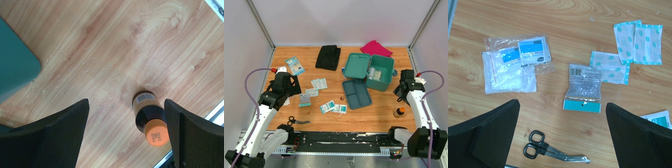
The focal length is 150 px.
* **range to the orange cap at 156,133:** 0.171 m
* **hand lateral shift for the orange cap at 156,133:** 0.034 m right
